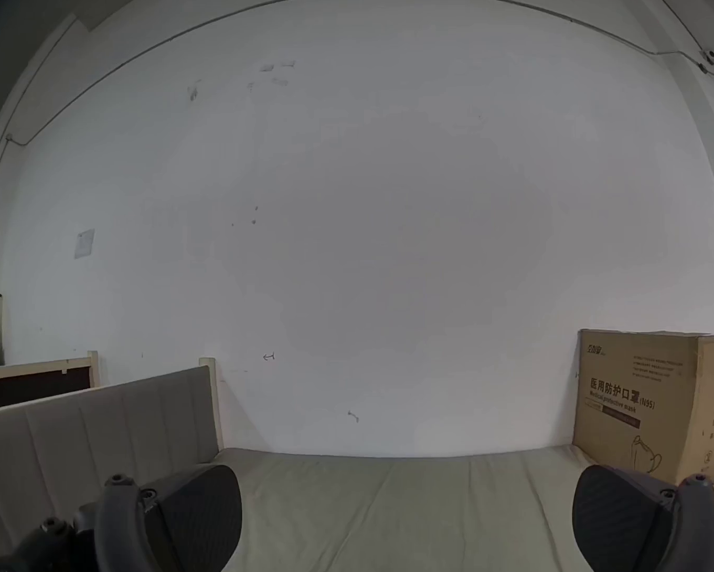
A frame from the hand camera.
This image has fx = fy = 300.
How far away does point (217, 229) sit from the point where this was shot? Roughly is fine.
1263 millimeters

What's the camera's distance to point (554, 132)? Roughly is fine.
1097 millimeters

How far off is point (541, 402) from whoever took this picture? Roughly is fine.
993 millimeters

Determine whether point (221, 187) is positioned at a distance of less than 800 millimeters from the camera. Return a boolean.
false

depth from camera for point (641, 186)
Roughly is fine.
981 millimeters

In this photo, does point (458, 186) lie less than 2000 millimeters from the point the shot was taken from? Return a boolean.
true

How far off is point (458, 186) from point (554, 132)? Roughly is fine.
602 millimeters

